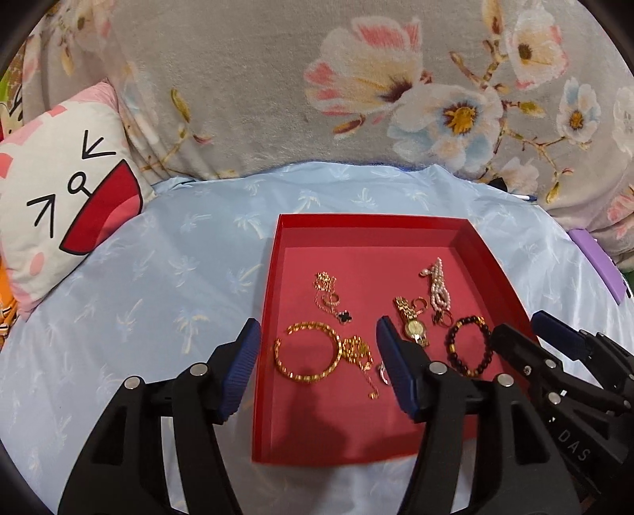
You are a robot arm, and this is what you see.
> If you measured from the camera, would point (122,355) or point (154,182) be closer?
Point (122,355)
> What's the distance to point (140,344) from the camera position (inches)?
About 7.5 in
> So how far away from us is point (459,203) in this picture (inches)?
About 13.3 in
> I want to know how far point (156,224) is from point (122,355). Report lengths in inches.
About 8.0 in
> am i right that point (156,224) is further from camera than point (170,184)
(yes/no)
No
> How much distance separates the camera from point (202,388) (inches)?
About 2.6 in
